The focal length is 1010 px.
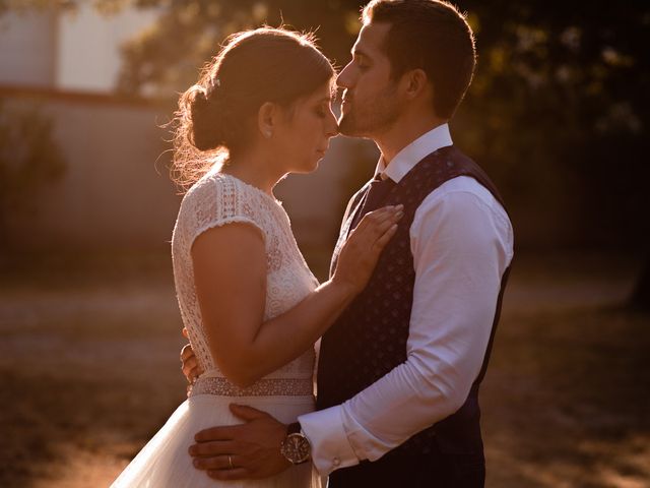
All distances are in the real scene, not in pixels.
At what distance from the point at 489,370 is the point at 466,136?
7.65 meters

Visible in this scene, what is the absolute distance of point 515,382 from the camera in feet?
29.1

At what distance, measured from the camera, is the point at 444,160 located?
2.47 metres

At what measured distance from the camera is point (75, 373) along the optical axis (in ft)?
28.9

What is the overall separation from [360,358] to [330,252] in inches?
679

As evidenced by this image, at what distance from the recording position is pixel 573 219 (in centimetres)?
2186

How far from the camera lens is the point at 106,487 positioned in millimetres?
5801

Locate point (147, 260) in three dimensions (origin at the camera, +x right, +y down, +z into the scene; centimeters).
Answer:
(-303, 29, 1723)

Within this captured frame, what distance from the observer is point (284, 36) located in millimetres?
2611

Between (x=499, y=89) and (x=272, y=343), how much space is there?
9.69 metres

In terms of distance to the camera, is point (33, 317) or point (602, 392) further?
point (33, 317)

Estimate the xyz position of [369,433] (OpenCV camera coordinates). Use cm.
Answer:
(10, 44, 231)

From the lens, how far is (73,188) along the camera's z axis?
731 inches

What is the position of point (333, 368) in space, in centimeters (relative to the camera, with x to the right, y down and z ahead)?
(2, 31, 255)

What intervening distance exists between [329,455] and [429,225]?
0.59 meters

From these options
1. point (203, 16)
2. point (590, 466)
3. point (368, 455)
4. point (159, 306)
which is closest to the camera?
point (368, 455)

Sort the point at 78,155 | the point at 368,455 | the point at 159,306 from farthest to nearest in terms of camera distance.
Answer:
the point at 78,155, the point at 159,306, the point at 368,455

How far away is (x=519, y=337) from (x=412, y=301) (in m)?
9.00

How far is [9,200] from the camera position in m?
17.1

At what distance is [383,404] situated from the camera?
2.30 m

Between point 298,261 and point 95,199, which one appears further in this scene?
point 95,199

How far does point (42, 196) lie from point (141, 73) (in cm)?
414

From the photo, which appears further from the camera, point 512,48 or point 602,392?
point 512,48
